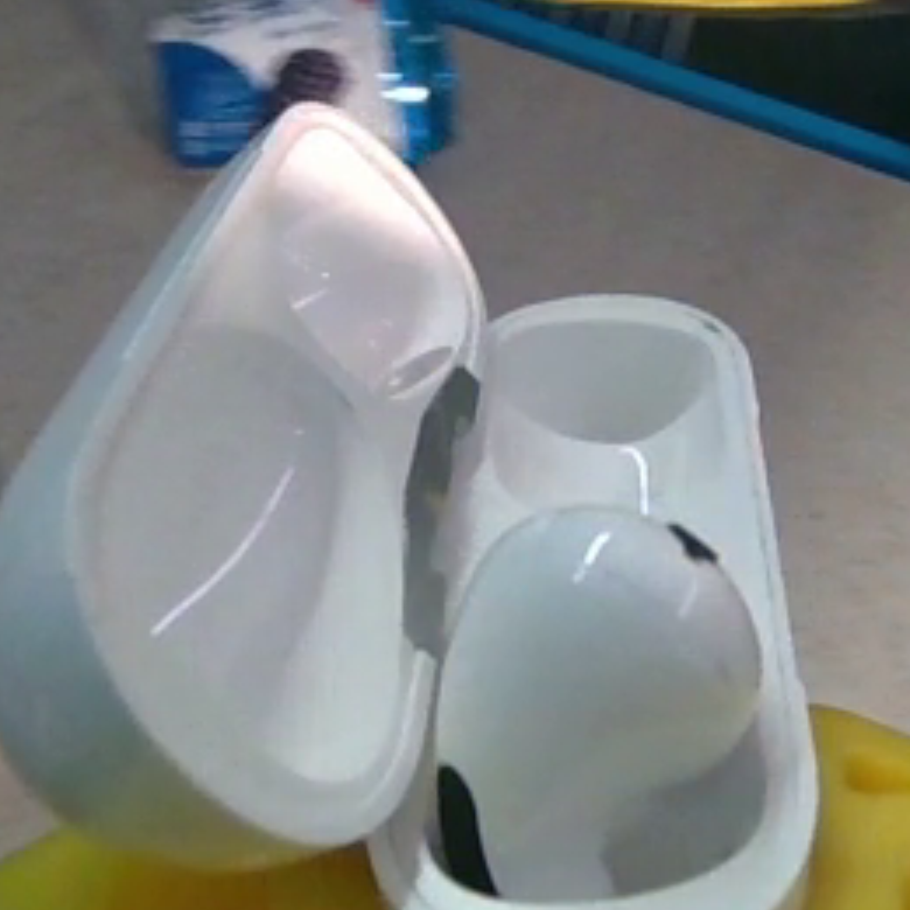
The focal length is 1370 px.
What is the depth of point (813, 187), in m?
0.680
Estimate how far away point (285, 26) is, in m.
0.548
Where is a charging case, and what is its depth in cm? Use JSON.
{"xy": [239, 537], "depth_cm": 6.3}
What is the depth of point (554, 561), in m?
0.062
